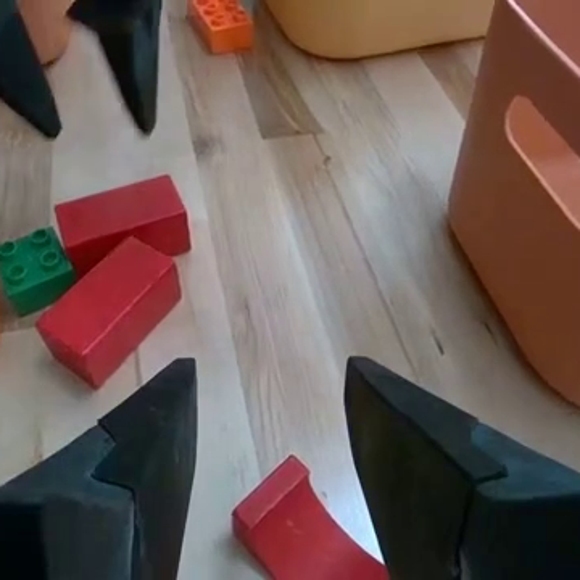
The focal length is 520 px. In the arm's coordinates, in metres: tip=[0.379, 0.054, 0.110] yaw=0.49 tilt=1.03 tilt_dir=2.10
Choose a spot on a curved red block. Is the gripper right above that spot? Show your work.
Curved red block: pixel (302, 546)
Going straight down, the gripper lands at: (259, 503)
Gap right in the image: about 0.015 m
Gap up in the image: about -0.010 m
Image right, in the arm's axes = (cos(yaw), sin(yaw)) = (cos(0.49), sin(0.49)) = (0.882, 0.471)
Image up, in the arm's axes = (-sin(yaw), cos(yaw)) = (-0.471, 0.882)
Move = gap right * image right + gap up * image up = 0.015 * (0.882, 0.471) + (-0.010) * (-0.471, 0.882) = (0.018, -0.002) m
New position = tip + move = (0.379, 0.054) + (0.018, -0.002) = (0.397, 0.052) m
Length of the move = sqrt(0.018^2 + (-0.002)^2) = 0.018 m
Lined up (within 0.02 m)? 0.018 < 0.02, so yes
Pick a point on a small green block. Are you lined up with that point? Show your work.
Small green block: pixel (37, 274)
Going straight down, the gripper lands at: (259, 503)
Gap right in the image: about -0.100 m
Gap up in the image: about 0.106 m
Image right, in the arm's axes = (cos(yaw), sin(yaw)) = (cos(0.49), sin(0.49)) = (0.882, 0.471)
Image up, in the arm's axes = (-sin(yaw), cos(yaw)) = (-0.471, 0.882)
Move = gap right * image right + gap up * image up = -0.100 * (0.882, 0.471) + 0.106 * (-0.471, 0.882) = (-0.138, 0.046) m
New position = tip + move = (0.379, 0.054) + (-0.138, 0.046) = (0.241, 0.100) m
Length of the move = sqrt((-0.138)^2 + 0.046^2) = 0.145 m
Lined up (within 0.02 m)? 0.145 >= 0.02, so no
